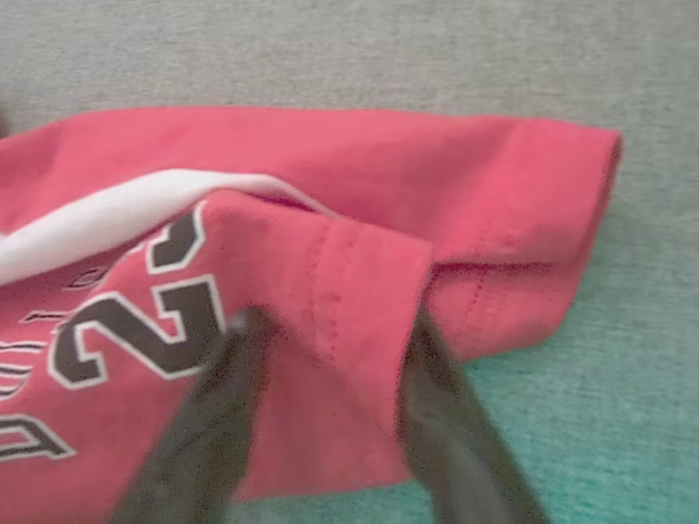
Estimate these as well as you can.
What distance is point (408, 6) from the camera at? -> 6.7 inches
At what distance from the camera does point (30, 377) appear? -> 4.1 inches
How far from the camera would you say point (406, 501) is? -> 4.6 inches
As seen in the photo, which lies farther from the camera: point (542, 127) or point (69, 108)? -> point (69, 108)
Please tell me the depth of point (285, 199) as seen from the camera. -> 4.7 inches
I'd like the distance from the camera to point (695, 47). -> 5.7 inches
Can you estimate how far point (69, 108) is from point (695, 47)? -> 7.4 inches
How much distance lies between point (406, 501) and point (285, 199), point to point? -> 2.7 inches
